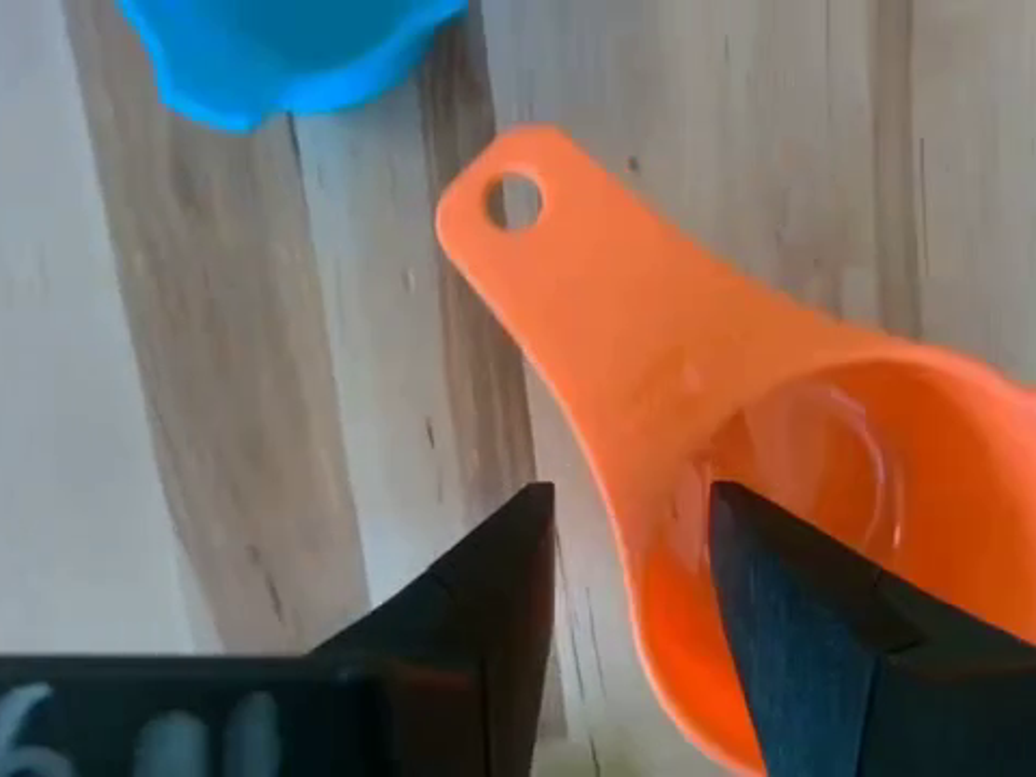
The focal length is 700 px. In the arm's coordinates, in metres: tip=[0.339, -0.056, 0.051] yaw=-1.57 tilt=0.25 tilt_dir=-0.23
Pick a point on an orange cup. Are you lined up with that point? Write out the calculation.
Orange cup: at (855, 475)
Where the gripper would land: (637, 508)
Error right in the picture ≈ 0.056 m
Error up in the picture ≈ -0.006 m, after correcting for the viewing angle (in raw pixels, the point is above the landing spot)
Picture right, in the arm's axes = (cos(yaw), sin(yaw)) = (cos(-1.57), sin(-1.57)) = (0.001, -1.000)
Picture up, in the arm's axes = (-sin(yaw), cos(yaw)) = (1.000, 0.001)
Move = error right * picture right + error up * picture up = 0.056 * (0.001, -1.000) + (-0.006) * (1.000, 0.001) = (-0.006, -0.056) m
Target = tip + move = (0.339, -0.056) + (-0.006, -0.056) = (0.333, -0.112) m
Length of the move = sqrt((-0.006)^2 + (-0.056)^2) = 0.056 m
Lined up (within 0.02 m)? 0.056 >= 0.02, so no
